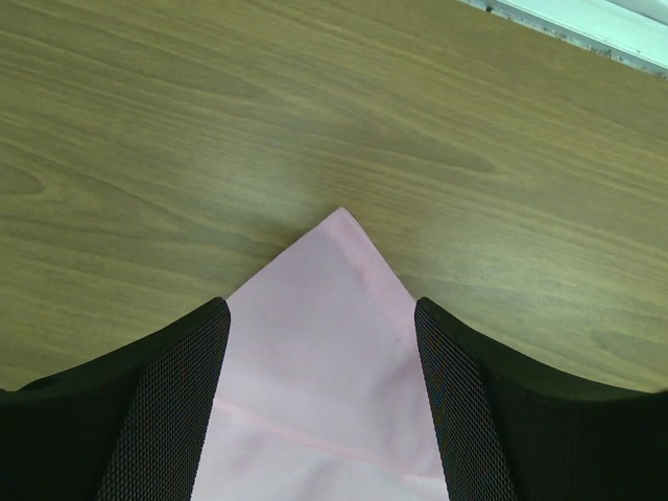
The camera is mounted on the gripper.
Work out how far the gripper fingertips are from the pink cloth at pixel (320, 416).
Roughly 0.110 metres
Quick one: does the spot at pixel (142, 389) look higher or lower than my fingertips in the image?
Lower
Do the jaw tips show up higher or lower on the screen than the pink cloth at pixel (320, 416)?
Higher
